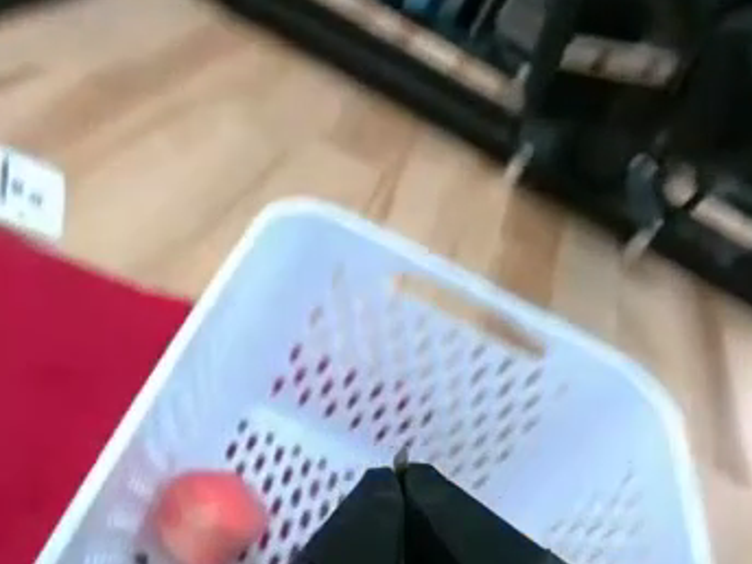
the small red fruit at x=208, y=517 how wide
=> About 3.0 centimetres
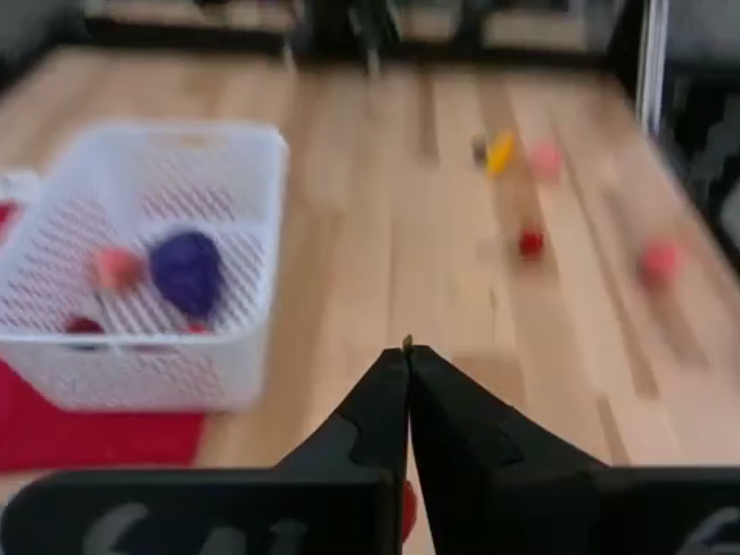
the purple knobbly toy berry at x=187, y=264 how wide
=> About 4.5 centimetres
